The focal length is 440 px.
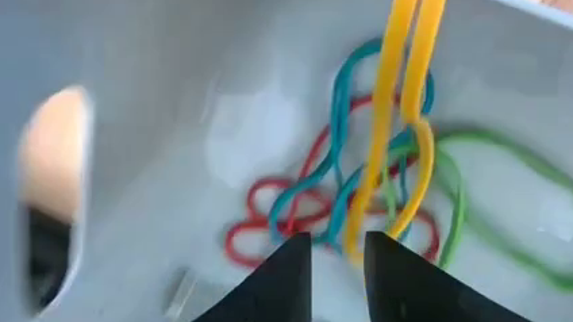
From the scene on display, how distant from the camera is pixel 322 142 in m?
0.134

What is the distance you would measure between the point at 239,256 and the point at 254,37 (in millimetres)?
79

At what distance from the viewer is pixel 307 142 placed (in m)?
0.136

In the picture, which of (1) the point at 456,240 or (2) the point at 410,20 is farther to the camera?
(1) the point at 456,240

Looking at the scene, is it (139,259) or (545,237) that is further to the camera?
(139,259)

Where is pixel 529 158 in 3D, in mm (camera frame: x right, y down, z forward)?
(72, -1, 127)

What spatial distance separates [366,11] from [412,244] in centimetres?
7.7

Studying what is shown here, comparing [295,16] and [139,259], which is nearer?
[295,16]

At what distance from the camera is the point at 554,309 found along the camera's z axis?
14.8cm

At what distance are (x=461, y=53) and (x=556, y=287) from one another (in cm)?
9.0

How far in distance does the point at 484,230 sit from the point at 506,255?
0.013 metres

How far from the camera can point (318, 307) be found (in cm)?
16.3

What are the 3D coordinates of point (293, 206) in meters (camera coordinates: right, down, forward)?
(0.003, 0.015, 0.147)

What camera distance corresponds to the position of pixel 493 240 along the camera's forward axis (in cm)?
14.1

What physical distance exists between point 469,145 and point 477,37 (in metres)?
0.032

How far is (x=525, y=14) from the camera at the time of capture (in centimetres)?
11.2

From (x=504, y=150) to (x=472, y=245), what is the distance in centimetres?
3.5

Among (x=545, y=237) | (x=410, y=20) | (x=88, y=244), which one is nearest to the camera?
(x=410, y=20)

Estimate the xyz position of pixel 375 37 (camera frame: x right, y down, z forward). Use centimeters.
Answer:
(2.4, -3.4, 12.0)

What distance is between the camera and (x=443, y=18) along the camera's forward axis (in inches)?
4.45

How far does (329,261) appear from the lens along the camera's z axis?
15.6 centimetres

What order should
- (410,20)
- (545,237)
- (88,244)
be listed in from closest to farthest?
(410,20), (545,237), (88,244)

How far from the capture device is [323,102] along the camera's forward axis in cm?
12.9
